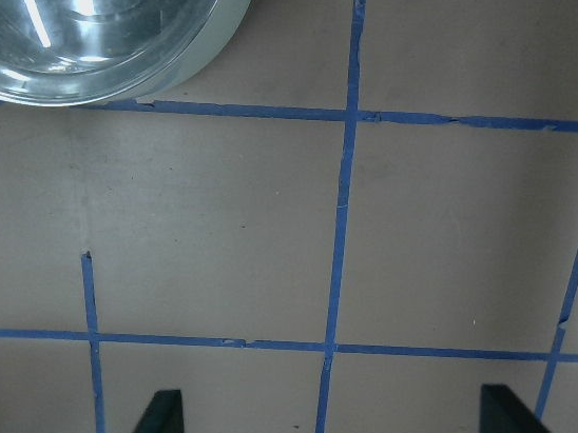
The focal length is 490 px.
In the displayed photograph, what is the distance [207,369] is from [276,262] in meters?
0.145

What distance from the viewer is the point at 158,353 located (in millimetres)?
515

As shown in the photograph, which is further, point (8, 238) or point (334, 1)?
point (8, 238)

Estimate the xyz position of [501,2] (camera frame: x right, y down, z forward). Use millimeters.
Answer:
(175, -177, 404)

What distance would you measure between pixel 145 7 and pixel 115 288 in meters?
0.268

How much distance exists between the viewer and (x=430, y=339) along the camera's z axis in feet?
1.663

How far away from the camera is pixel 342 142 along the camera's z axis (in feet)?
1.453

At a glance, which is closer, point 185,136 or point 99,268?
point 185,136

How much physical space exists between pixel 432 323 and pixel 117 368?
0.334 m

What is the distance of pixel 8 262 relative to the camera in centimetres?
48.4

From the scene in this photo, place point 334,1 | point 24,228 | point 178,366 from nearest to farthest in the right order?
point 334,1, point 24,228, point 178,366

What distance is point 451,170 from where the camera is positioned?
0.449m

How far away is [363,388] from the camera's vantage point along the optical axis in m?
0.527

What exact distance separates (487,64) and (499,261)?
0.188 m

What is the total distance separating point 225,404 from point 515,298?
1.065ft

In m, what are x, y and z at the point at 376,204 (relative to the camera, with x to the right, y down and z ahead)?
(0.082, -0.011, 0.461)

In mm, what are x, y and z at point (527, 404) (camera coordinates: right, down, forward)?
(261, 205, 531)

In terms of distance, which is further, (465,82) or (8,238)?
(8,238)

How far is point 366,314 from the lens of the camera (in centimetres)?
49.8

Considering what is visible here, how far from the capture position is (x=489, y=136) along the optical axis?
1.442 feet

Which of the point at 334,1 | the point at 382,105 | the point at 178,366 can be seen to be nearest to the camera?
the point at 334,1

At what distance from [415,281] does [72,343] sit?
1.180ft

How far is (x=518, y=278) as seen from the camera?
1.588ft
